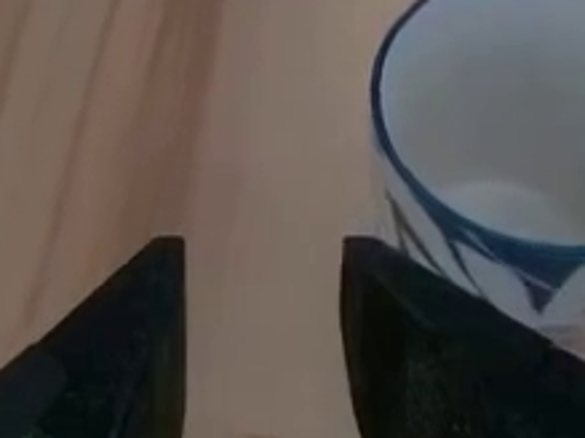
nearer to lens (the spot at pixel (x=297, y=263) / the spot at pixel (x=466, y=420)):
the spot at pixel (x=466, y=420)
the spot at pixel (x=76, y=89) → the spot at pixel (x=530, y=108) length:
18 centimeters
sensor-to-spot at pixel (x=407, y=265) distance:
10 centimeters
less depth (the spot at pixel (x=530, y=108) vs the spot at pixel (x=65, y=223)):
the spot at pixel (x=530, y=108)
the spot at pixel (x=220, y=407) vs the spot at pixel (x=76, y=89) nearer:
the spot at pixel (x=220, y=407)
